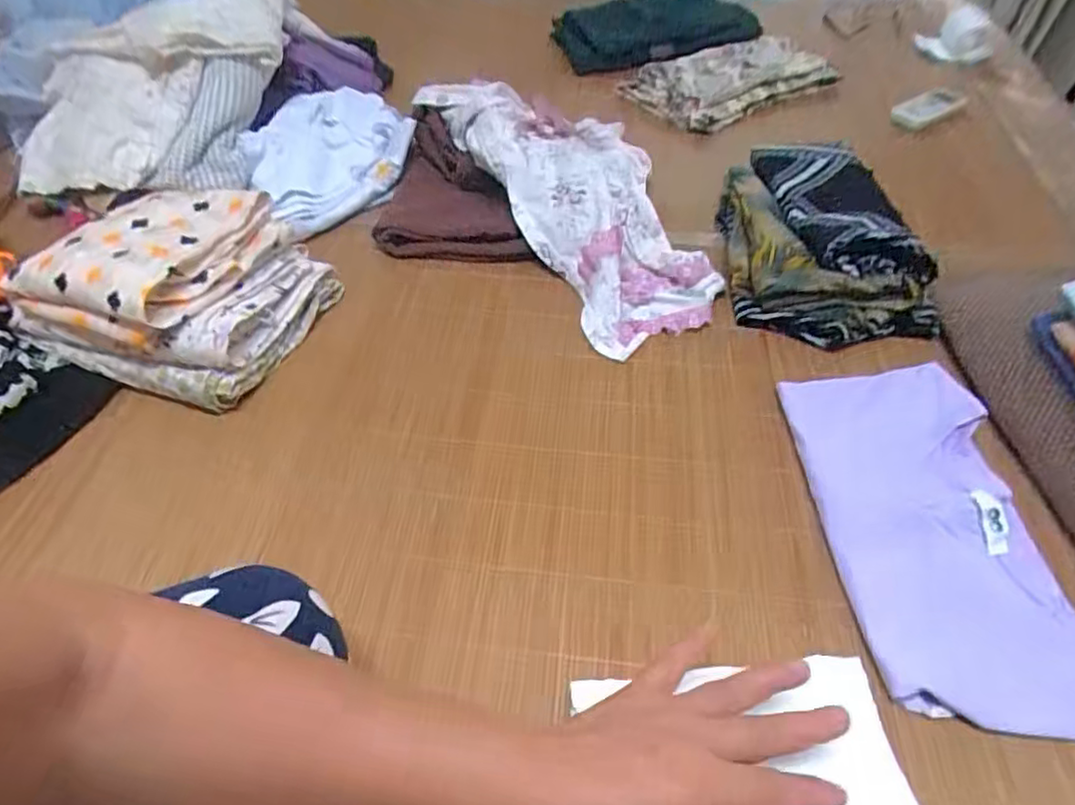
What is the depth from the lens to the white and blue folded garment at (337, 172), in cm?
84.2
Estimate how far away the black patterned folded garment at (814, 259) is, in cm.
70.7
